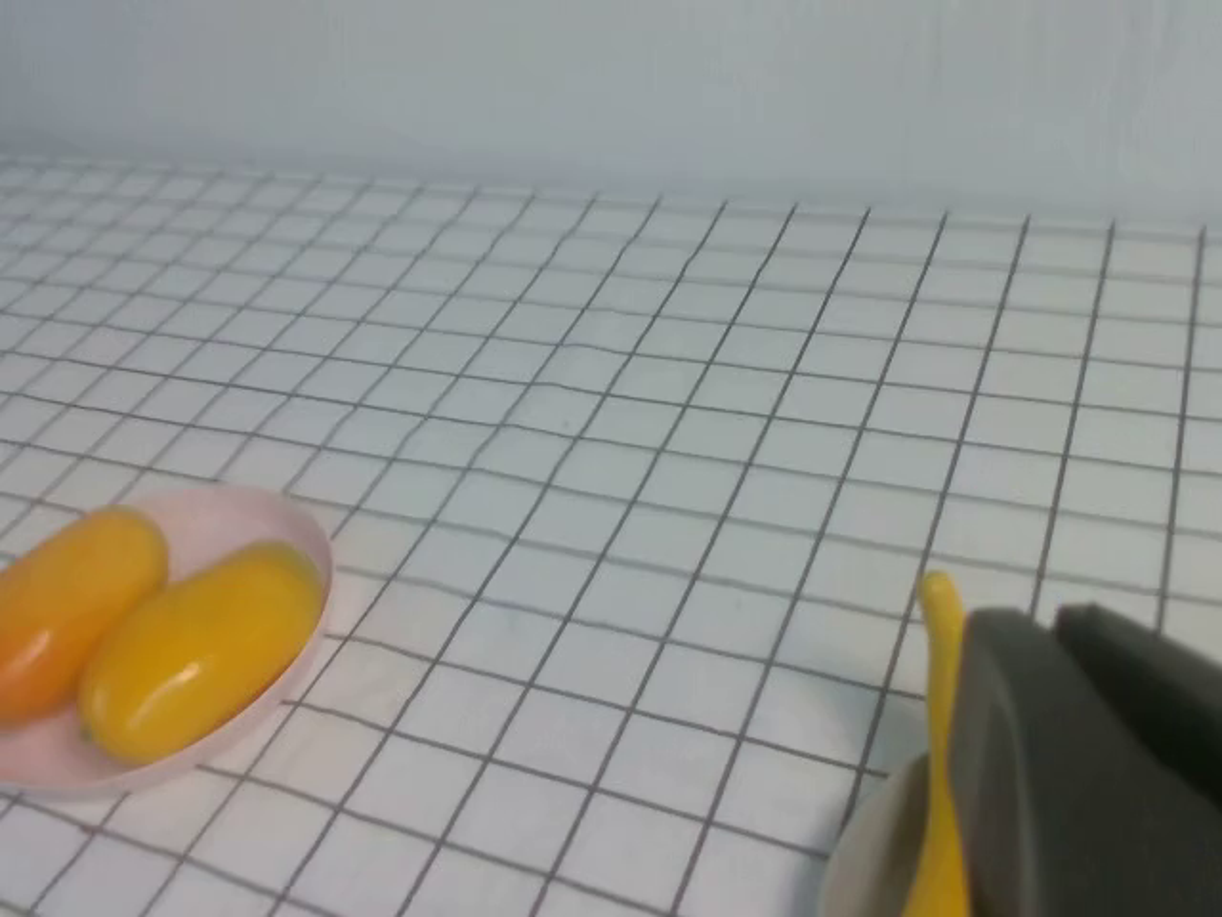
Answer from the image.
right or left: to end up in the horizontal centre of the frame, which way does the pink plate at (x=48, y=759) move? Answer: right
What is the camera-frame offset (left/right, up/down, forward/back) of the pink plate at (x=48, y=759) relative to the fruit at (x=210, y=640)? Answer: left: 2.6 in; down: 1.9 in; back: 0.1 in
